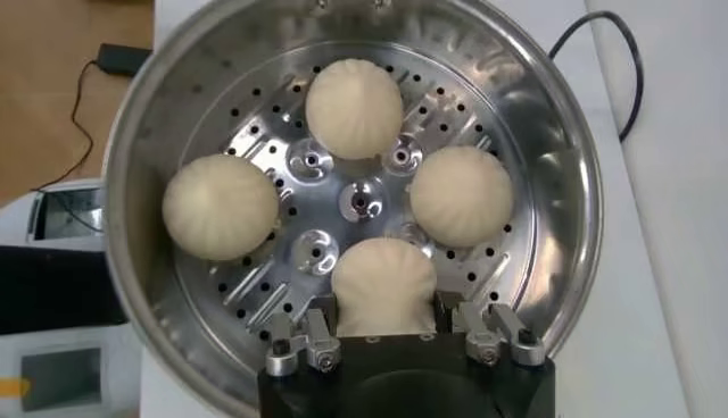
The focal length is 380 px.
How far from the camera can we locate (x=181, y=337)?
218 millimetres

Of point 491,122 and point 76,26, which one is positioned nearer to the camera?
point 491,122

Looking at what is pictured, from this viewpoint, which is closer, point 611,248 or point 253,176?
point 253,176

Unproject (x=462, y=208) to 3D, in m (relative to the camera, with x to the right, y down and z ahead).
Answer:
(0.065, -0.005, 0.256)

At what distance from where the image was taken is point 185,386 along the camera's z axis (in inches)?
7.39

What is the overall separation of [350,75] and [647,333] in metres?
0.46

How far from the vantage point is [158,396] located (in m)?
0.38

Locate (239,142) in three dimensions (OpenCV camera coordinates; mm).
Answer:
(-100, -58, 294)

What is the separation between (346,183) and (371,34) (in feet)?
0.41

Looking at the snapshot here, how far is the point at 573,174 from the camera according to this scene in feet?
0.80

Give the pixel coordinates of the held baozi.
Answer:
[385, 278]

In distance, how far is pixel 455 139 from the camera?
30.3 centimetres

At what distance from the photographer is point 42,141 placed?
3.890ft

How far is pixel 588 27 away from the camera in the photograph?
0.51 metres

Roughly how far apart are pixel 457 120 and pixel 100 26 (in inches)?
59.98

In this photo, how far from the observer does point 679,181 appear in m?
0.41

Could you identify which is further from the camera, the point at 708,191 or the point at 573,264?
the point at 708,191

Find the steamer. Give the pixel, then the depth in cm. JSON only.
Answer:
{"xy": [546, 136], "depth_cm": 26.1}

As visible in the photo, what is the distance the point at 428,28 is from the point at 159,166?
0.726ft
